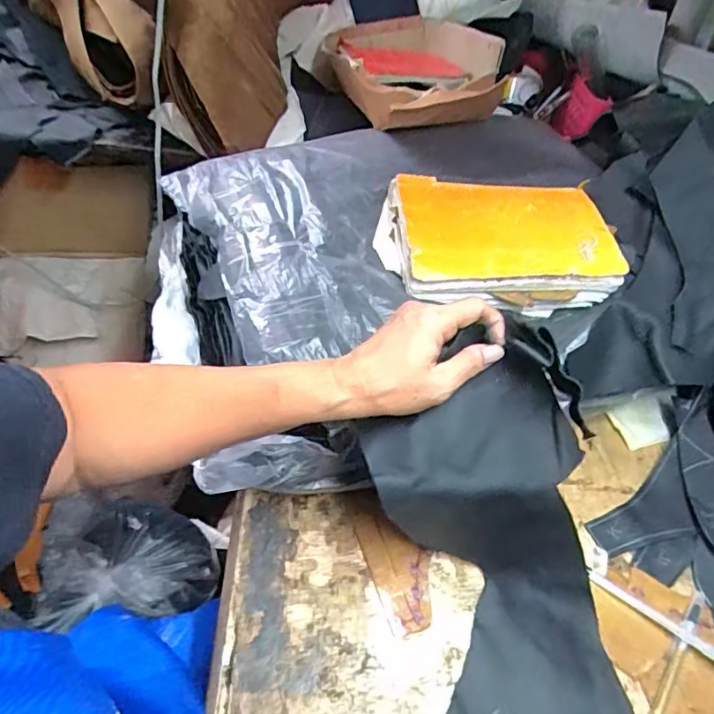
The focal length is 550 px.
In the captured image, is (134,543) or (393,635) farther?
(134,543)

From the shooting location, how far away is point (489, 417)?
0.39 meters

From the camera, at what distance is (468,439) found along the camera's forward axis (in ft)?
1.25

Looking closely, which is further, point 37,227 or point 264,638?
point 37,227

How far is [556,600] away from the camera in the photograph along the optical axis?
1.361ft

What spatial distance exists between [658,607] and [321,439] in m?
0.31

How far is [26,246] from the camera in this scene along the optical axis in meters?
1.15

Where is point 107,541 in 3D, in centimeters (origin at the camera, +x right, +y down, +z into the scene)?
(-46.3, 34.2, 101.6)

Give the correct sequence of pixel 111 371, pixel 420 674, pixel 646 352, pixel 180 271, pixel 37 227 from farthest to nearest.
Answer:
1. pixel 37 227
2. pixel 180 271
3. pixel 646 352
4. pixel 420 674
5. pixel 111 371

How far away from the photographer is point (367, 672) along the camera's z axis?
39.7 cm

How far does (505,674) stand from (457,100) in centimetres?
56.2

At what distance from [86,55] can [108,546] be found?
2.821 ft

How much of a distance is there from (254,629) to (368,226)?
37.8cm

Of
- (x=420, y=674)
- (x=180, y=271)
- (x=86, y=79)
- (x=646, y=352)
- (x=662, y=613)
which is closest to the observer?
(x=420, y=674)

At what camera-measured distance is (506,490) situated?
38.0 centimetres

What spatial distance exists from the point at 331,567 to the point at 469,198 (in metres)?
0.37

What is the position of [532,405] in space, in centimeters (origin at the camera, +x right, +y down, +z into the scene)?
(12.7, 3.5, 39.5)

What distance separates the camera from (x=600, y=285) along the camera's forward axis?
499mm

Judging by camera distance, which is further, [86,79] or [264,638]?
[86,79]

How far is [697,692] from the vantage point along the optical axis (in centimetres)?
40.5

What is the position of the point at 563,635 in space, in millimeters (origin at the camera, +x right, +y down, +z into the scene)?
(153, 207, 406)

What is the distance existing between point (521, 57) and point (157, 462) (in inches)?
30.78

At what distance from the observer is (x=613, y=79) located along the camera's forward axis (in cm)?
77.8
